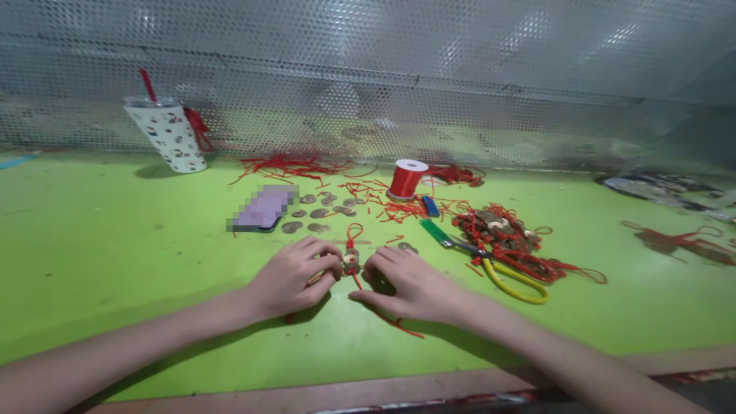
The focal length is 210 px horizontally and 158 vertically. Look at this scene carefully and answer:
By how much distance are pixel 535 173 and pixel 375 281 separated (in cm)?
78.3

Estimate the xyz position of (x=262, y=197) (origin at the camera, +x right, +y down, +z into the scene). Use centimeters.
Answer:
(-21.5, -2.7, 42.0)

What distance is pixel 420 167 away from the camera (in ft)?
1.488

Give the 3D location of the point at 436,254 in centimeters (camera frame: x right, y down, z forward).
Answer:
(11.1, 10.2, 35.0)

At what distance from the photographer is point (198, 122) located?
0.433 metres

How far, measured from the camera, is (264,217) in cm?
35.8

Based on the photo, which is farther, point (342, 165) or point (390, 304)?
point (342, 165)

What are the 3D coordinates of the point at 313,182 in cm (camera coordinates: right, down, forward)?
(-13.0, -7.6, 50.2)

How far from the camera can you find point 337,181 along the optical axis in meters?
0.521

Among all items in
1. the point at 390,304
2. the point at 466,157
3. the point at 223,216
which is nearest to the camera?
the point at 390,304

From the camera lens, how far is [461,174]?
2.057 feet

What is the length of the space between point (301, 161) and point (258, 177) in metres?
0.142

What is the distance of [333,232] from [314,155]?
35.9 cm

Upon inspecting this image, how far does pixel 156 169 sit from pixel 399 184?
21.80 inches

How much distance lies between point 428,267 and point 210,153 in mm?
635

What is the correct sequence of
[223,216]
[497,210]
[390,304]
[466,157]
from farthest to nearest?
[466,157]
[497,210]
[223,216]
[390,304]

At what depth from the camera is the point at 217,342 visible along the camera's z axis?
197mm

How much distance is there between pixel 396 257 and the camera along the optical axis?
273 millimetres

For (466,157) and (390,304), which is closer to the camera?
(390,304)

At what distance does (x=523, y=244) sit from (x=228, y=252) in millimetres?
484

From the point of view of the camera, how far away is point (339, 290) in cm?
26.9

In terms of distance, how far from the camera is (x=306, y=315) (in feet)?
0.773
